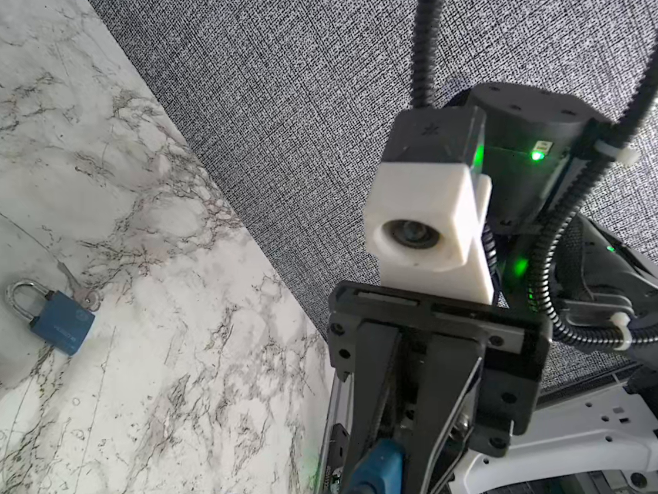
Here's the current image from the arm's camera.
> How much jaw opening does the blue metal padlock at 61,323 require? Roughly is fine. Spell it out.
Thirty-three millimetres.
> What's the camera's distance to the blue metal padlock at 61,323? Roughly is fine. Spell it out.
Two hundred ninety-five millimetres.
